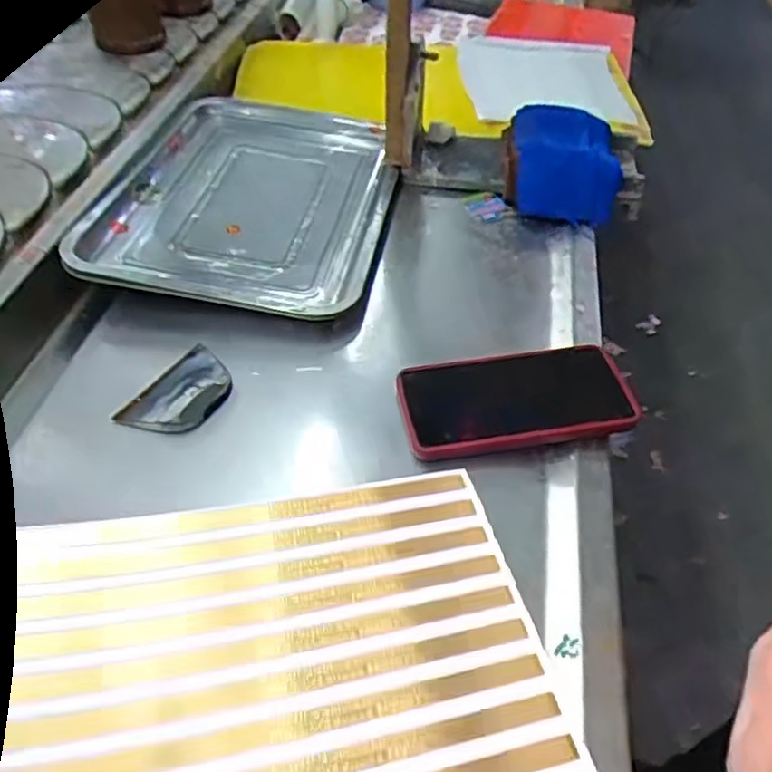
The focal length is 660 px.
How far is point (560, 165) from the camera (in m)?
0.658
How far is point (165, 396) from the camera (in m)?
0.483
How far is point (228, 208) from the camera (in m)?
0.633
